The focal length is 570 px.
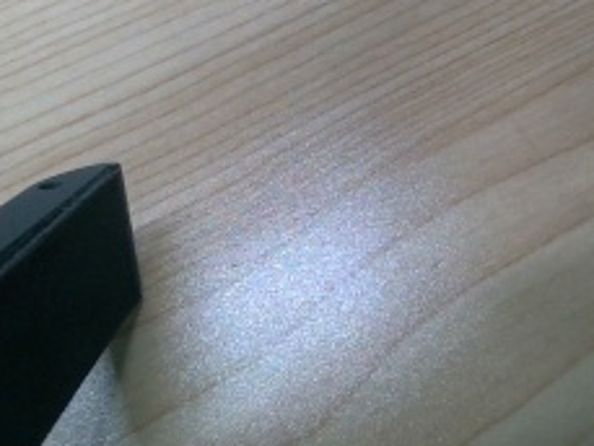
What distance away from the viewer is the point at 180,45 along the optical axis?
0.117 meters

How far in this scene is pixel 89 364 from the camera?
7.8 centimetres

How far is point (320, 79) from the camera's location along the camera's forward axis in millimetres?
111

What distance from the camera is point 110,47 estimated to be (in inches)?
4.68

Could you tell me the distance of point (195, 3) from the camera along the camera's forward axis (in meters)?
0.121

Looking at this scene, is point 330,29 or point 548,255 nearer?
point 548,255

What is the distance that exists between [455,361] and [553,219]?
3.1 centimetres

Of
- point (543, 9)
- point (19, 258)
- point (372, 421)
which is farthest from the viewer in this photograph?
point (543, 9)

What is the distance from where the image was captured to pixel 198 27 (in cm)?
11.9

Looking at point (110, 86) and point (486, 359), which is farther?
point (110, 86)

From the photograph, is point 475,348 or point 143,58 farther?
point 143,58

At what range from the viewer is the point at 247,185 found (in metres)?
0.105

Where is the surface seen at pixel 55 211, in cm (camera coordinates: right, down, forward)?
(-2.9, -0.2, 7.3)

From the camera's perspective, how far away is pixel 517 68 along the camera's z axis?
10.7cm

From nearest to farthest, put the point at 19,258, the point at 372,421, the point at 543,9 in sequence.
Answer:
the point at 19,258, the point at 372,421, the point at 543,9

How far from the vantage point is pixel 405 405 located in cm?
8.9

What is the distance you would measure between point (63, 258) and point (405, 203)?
2.19 inches

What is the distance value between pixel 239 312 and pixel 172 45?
0.057m

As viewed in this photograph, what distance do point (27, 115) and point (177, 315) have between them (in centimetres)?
5.1

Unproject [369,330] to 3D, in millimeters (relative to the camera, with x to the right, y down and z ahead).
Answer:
(12, 18, 94)

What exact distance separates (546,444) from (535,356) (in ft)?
0.044

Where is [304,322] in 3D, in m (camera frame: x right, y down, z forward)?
(0.002, 0.017, 0.095)

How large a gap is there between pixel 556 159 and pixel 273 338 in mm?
61
